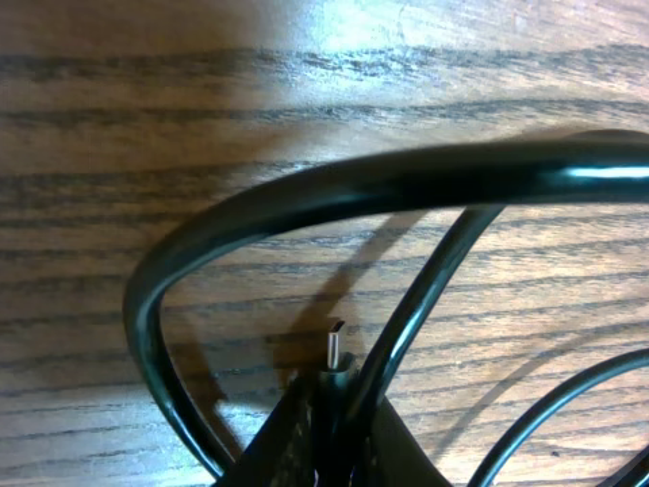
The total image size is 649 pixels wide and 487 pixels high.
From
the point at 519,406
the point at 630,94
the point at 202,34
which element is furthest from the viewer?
the point at 519,406

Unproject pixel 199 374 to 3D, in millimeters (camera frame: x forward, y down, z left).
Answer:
(88, 26, 25)

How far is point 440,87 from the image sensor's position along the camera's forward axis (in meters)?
0.08

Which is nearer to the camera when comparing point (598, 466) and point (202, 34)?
point (202, 34)

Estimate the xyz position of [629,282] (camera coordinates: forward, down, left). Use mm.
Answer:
(107, 10, -77)

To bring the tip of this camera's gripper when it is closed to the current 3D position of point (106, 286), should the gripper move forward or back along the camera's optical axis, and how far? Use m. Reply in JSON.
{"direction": "back", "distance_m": 0.017}

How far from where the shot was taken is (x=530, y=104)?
0.08 metres

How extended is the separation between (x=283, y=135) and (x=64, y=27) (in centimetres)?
3.5

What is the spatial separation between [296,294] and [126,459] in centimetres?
5.0

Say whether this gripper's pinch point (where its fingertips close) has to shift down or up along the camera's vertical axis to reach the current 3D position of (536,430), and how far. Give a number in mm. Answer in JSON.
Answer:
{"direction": "down", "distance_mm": 18}

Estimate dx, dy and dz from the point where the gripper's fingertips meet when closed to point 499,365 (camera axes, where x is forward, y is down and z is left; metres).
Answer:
(0.012, -0.004, -0.041)

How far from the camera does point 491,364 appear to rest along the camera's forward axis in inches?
4.18

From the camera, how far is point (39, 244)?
0.07m

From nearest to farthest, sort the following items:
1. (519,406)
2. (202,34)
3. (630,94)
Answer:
(202,34), (630,94), (519,406)

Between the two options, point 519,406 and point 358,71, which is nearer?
point 358,71

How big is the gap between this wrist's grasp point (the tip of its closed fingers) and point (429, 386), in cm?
2.4

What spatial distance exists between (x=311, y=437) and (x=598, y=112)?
8.6cm

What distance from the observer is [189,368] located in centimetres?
8.7

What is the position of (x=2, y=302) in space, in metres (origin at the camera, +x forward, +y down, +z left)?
(0.075, 0.010, 0.054)

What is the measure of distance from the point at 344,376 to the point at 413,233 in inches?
1.26

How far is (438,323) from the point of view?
0.321ft

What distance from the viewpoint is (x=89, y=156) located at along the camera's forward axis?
0.230 feet

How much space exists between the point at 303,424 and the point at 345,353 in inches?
0.89

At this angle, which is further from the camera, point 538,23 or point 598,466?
point 598,466

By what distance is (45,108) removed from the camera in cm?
6.6

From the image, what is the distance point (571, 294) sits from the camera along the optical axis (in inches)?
4.10
